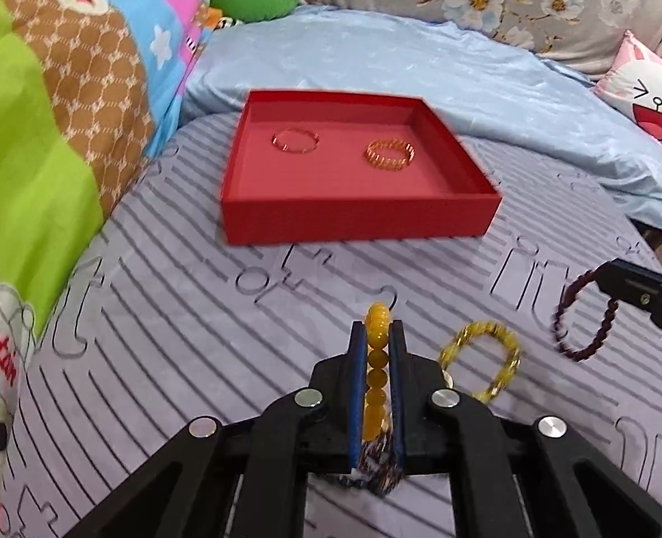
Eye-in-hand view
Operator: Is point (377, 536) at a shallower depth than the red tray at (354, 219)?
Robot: yes
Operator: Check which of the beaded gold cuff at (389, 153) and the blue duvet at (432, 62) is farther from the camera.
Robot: the blue duvet
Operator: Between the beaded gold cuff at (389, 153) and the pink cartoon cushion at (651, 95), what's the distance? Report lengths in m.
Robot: 1.118 m
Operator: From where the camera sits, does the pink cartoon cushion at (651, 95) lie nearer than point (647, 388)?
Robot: no
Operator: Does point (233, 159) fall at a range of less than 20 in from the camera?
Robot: yes
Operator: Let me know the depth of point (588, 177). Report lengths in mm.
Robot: 450 mm
